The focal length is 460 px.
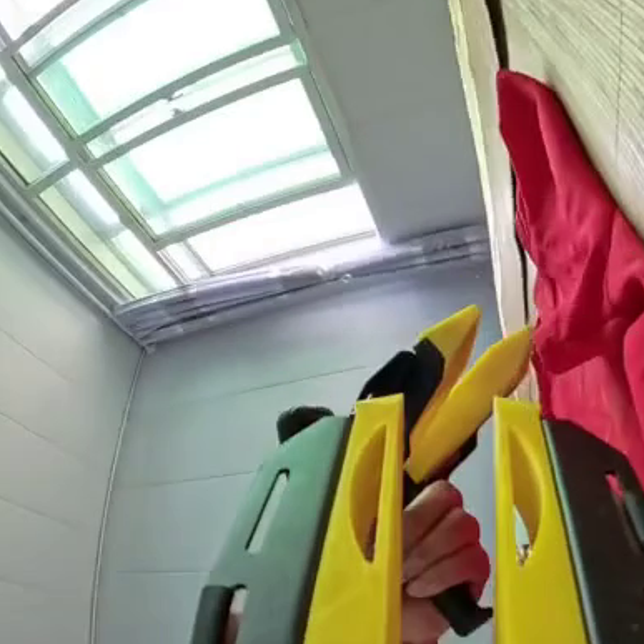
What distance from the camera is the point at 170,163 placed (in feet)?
9.767

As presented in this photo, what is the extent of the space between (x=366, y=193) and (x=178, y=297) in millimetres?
1561

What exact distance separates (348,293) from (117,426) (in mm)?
2037

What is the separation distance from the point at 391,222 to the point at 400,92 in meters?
0.913

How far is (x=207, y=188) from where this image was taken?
3.110m

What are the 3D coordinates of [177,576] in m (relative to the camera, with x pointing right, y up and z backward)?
(-0.987, -1.502, -2.588)

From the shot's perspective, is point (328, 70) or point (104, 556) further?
point (104, 556)

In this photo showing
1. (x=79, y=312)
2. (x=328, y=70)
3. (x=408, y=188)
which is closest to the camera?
(x=328, y=70)

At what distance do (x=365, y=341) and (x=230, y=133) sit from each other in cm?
155.3

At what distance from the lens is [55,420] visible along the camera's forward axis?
2.973 m

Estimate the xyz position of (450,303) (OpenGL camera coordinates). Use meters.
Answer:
(0.810, 0.132, -2.912)

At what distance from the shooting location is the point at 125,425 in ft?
11.467

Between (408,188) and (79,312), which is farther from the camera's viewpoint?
(79,312)

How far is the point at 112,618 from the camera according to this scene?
259.1cm

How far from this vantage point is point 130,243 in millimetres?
3491

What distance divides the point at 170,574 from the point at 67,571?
0.768 metres

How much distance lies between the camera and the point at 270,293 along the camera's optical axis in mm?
3395

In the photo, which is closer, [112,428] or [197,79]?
[197,79]

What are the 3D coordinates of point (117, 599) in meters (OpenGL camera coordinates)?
(-1.490, -1.724, -2.655)

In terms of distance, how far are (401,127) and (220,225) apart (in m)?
1.414

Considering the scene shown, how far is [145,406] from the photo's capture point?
3511 mm

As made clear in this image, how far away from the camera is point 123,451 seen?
333.9 centimetres

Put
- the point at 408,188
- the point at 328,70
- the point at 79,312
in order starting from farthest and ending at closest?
the point at 79,312, the point at 408,188, the point at 328,70
